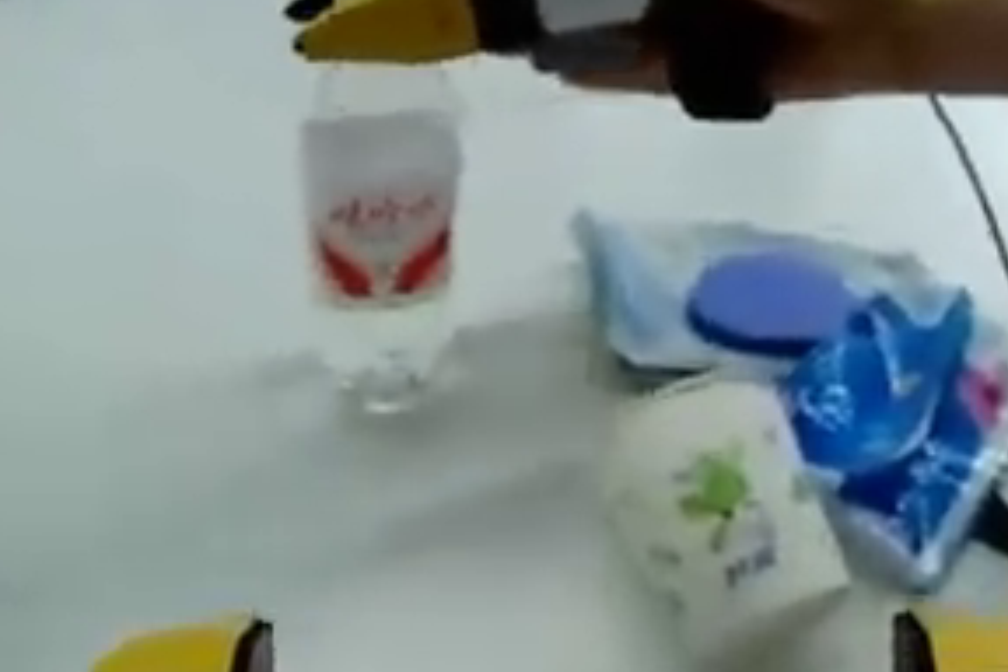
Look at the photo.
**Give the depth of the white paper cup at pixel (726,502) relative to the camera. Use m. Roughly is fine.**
About 0.22 m from the camera.

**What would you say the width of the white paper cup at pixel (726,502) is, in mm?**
Something like 63 mm.

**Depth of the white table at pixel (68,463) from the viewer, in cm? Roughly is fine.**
I'd say 25 cm.

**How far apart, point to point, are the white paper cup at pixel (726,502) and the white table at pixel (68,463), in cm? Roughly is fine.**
approx 25 cm

